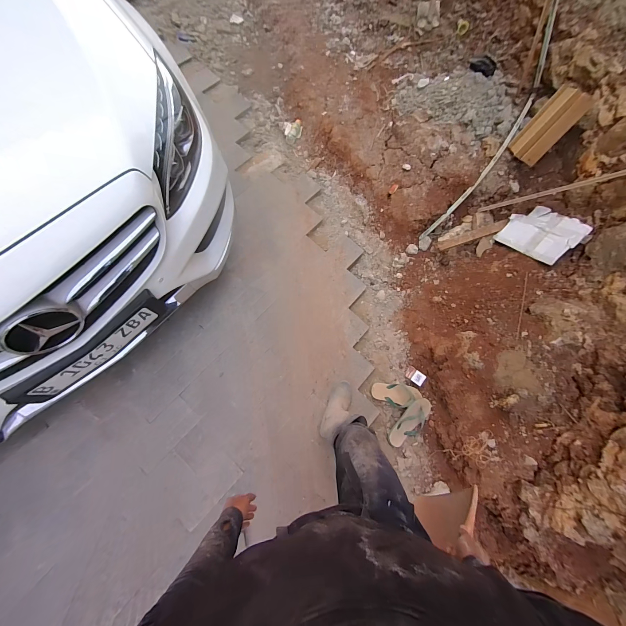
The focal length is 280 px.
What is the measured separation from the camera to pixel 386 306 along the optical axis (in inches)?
61.51

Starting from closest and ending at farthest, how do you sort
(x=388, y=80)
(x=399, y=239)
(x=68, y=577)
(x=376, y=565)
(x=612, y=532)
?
(x=376, y=565), (x=612, y=532), (x=68, y=577), (x=399, y=239), (x=388, y=80)

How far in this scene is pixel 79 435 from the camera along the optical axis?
121.4cm

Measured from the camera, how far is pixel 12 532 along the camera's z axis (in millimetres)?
1109

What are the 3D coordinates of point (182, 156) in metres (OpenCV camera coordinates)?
(-0.483, -0.578, 1.022)

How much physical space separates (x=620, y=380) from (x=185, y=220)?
1.727 meters

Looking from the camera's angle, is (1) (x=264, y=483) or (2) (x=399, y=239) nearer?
(1) (x=264, y=483)

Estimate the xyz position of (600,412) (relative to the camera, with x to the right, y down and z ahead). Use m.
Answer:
(1.095, 0.380, 1.053)

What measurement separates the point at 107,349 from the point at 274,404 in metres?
0.716

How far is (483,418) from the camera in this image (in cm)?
124.5

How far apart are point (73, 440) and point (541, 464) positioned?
1983mm

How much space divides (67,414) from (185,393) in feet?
1.655

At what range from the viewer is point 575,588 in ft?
3.136

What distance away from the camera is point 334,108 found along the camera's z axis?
1.934 metres

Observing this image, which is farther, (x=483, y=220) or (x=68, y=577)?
(x=483, y=220)

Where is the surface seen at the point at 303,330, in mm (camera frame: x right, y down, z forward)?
(-51, 88, 1416)

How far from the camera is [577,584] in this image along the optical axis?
953mm

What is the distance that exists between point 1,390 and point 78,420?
1.451 ft

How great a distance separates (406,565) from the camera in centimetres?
22.9

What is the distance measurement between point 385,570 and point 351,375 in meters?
1.198

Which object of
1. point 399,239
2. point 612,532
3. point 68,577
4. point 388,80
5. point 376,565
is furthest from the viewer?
point 388,80

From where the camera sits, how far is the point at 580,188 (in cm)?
148.5

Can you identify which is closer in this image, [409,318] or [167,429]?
[167,429]
